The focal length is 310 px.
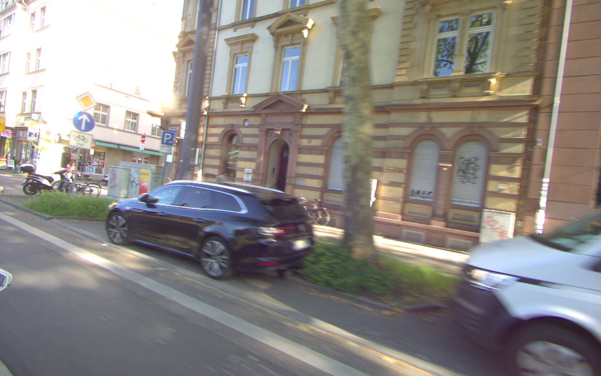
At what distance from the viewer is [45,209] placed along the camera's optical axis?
862 cm

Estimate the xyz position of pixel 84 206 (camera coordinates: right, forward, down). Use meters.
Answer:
(-6.15, 8.76, 0.29)

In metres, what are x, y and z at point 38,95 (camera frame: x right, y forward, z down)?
(-21.72, 25.46, -8.02)

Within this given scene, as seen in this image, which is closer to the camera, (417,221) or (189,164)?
(189,164)

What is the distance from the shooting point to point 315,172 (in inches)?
529

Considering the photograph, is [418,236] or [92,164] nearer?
[418,236]

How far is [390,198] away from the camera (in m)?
11.5

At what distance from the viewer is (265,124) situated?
14833 millimetres

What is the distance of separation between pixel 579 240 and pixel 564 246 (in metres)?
0.16

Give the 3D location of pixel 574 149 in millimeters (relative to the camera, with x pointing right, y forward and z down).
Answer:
(7790, 8823, -1290)

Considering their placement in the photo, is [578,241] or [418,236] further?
[418,236]

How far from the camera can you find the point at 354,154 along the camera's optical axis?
17.0ft

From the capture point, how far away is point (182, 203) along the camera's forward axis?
549 cm

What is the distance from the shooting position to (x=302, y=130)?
1386 centimetres

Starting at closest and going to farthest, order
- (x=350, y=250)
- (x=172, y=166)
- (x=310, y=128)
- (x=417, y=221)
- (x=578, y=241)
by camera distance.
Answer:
(x=578, y=241) → (x=350, y=250) → (x=417, y=221) → (x=310, y=128) → (x=172, y=166)

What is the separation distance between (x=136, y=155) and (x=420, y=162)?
29.2m

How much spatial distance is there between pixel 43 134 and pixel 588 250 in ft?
108

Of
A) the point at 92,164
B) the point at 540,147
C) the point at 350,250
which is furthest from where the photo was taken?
the point at 92,164

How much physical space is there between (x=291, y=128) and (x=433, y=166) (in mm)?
6299

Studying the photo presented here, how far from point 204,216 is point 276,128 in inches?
394

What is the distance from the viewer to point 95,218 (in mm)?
8561

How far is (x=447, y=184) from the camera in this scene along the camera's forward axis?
10.5m

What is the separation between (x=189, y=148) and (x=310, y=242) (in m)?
5.65
